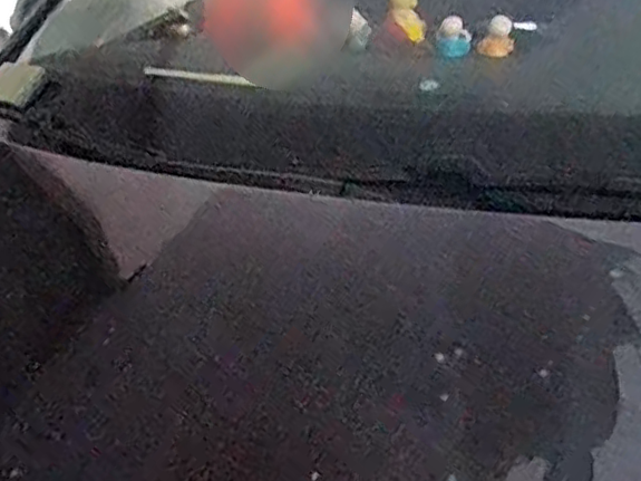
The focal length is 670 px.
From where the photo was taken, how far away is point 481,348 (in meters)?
0.42

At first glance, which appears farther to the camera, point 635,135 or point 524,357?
point 635,135

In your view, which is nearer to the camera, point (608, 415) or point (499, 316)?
point (608, 415)

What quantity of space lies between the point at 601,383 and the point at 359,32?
2.123 ft

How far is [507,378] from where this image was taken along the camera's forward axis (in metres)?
0.40

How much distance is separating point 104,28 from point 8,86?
284 mm

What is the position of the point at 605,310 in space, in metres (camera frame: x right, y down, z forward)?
(0.184, 0.045, 0.430)

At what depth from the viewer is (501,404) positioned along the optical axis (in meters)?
0.39

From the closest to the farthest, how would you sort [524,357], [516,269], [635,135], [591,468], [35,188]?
1. [591,468]
2. [524,357]
3. [516,269]
4. [635,135]
5. [35,188]

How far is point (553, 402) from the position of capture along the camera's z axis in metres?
0.38

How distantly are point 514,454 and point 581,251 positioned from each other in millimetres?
185

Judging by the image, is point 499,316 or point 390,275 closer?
point 499,316

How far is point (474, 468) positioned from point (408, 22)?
63.6cm

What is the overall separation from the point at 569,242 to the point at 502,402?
0.16m

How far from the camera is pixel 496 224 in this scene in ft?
1.72

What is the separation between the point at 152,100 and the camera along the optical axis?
0.90m

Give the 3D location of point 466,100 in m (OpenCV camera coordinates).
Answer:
(0.154, -0.147, 0.706)

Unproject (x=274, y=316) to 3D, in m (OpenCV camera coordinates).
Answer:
(-0.035, 0.058, 0.513)

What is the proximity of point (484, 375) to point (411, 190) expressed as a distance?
0.28 m

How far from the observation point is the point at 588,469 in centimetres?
34.6

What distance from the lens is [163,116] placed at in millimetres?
876

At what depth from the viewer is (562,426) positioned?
36.7 cm

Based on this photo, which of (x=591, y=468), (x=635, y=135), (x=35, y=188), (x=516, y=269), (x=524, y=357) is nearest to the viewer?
(x=591, y=468)
